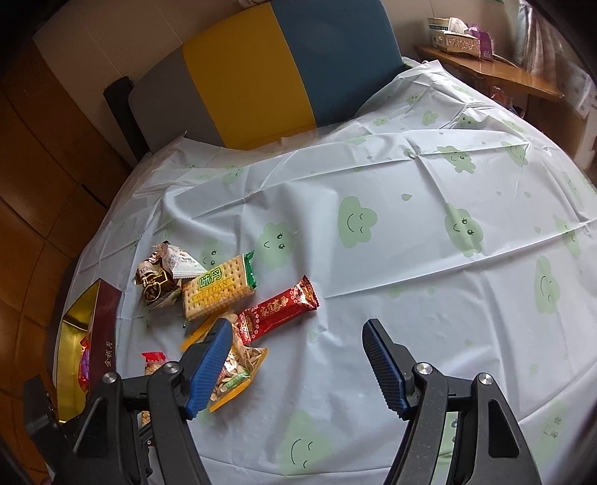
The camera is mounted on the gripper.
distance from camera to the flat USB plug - flat USB plug not found
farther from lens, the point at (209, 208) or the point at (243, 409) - the point at (209, 208)
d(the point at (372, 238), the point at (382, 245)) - 13 millimetres
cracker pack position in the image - (218, 289)
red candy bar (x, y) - (278, 308)
